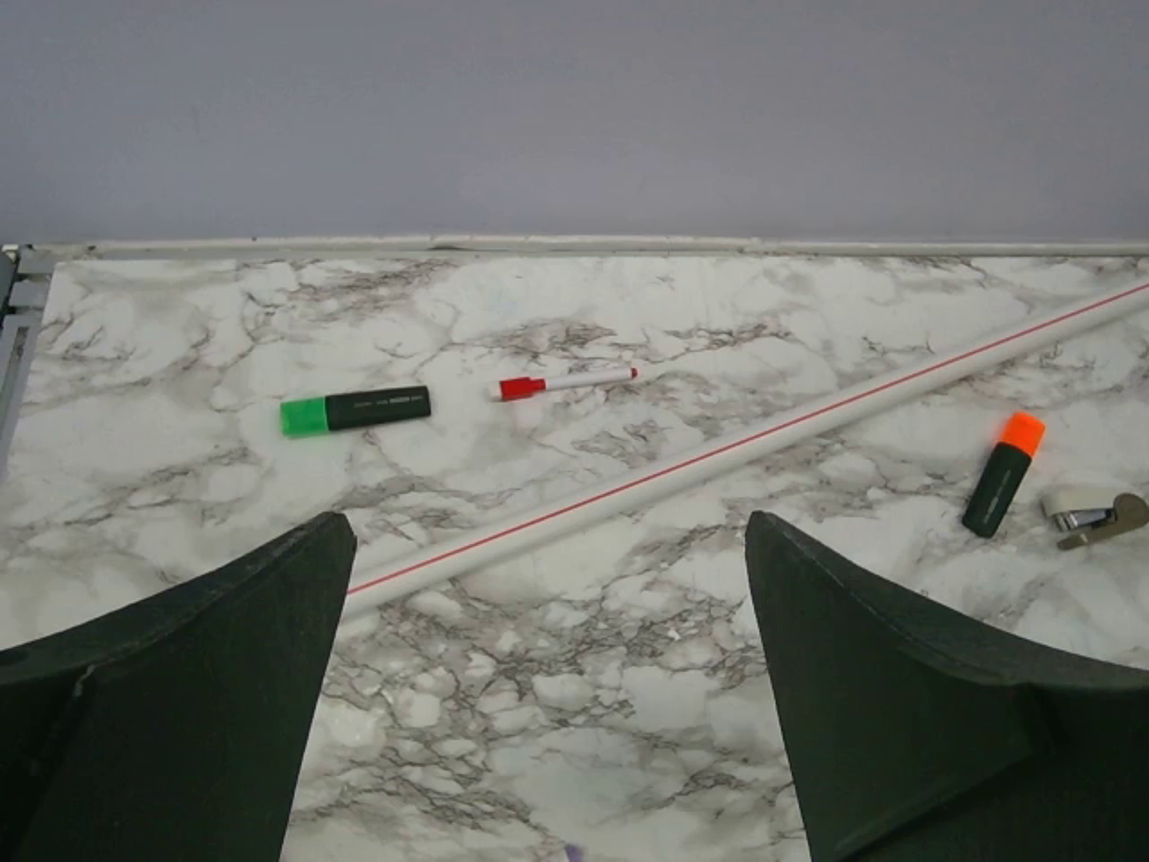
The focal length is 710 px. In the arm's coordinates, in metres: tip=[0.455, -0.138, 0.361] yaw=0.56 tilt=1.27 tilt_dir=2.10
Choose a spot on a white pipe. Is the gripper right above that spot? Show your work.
White pipe: at (385, 582)
Spot straight below the gripper: (521, 668)
Gap right in the picture ≈ -0.093 m
Gap up in the picture ≈ 0.053 m
Picture right, in the arm's axes = (cos(yaw), sin(yaw)) = (cos(0.56), sin(0.56)) = (0.847, 0.531)
Picture up, in the arm's axes = (-sin(yaw), cos(yaw)) = (-0.531, 0.847)
Move = gap right * picture right + gap up * picture up = -0.093 * (0.847, 0.531) + 0.053 * (-0.531, 0.847) = (-0.107, -0.004) m
Target = tip + move = (0.455, -0.138) + (-0.107, -0.004) = (0.348, -0.142) m
Distance to move = sqrt((-0.107)^2 + (-0.004)^2) = 0.107 m
Lined up (within 0.02 m)? 0.107 >= 0.02, so no
